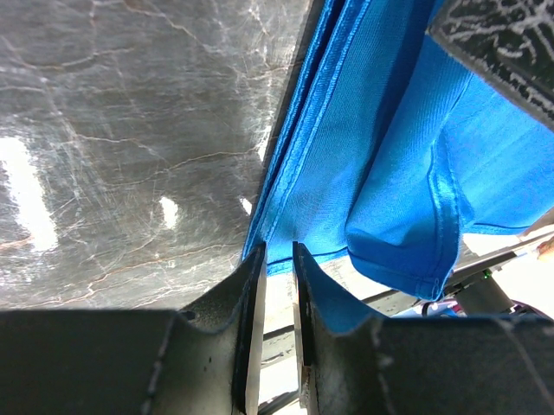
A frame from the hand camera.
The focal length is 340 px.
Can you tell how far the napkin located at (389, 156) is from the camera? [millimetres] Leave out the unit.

125

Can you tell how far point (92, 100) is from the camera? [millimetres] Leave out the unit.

69

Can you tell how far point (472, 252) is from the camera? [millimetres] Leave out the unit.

392

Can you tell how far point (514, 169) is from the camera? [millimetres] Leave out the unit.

195

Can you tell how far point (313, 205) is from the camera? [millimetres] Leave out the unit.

141

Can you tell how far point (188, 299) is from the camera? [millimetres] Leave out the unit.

167

